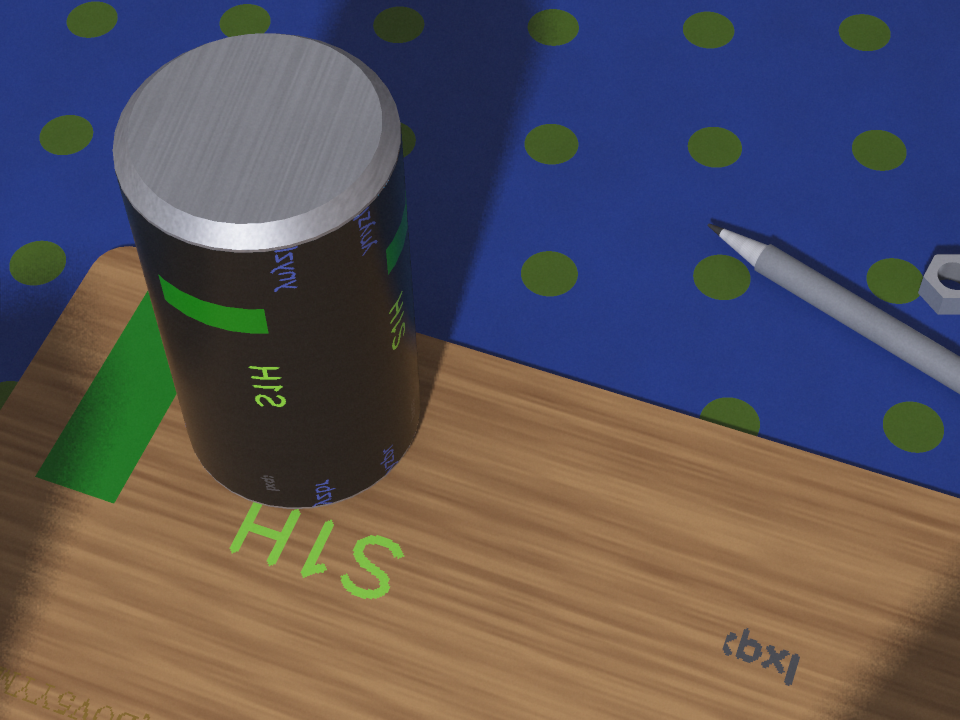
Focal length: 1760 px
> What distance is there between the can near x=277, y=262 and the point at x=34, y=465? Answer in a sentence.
That's roughly 5.5 inches.
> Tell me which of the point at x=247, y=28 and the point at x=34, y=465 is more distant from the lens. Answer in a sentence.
It would be the point at x=247, y=28.
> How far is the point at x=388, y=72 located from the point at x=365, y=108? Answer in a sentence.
I get 7.1 inches.
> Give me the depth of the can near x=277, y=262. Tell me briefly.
Maybe 15.4 inches.
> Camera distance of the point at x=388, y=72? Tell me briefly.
About 22.8 inches from the camera.
